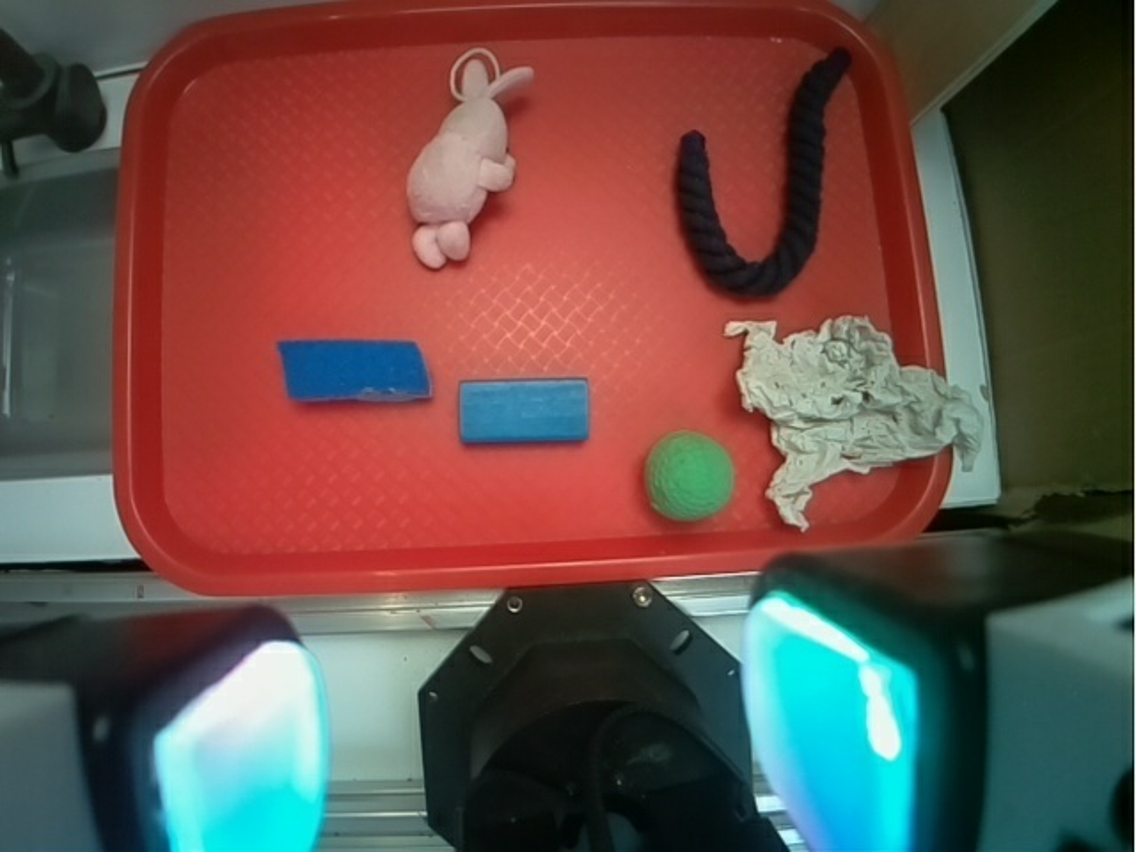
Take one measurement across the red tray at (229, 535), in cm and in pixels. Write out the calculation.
Physical size: about 39.9 cm
Opposite edges: (116, 304), (930, 277)
Size in the image = sqrt((930 - 116)^2 + (304 - 277)^2) = 814 px
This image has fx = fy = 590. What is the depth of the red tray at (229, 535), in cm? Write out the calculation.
Depth = focal length * physical size / size in the image = 590 * 39.9 / 814 = 28.9 cm
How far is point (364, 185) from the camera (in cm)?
29.2
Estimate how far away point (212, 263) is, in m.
0.288
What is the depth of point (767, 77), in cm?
30.1
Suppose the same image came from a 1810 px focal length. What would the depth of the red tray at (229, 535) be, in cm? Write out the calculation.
Depth = focal length * physical size / size in the image = 1810 * 39.9 / 814 = 88.7 cm
